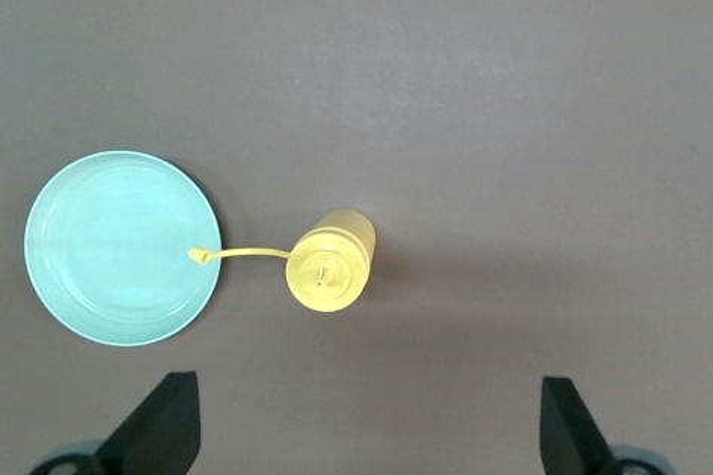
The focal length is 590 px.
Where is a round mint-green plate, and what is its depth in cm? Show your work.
Location: (113, 228)
Edges: (122, 151), (122, 346)
Size in pixels = 346 − 151 = 195 px
True size ≈ 19.8 cm
Depth = focal length × true size ÷ size in pixels = 590 × 19.8 ÷ 195 = 59.9 cm
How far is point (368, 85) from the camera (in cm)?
59.8
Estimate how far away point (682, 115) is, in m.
0.601
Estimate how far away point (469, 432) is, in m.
0.619
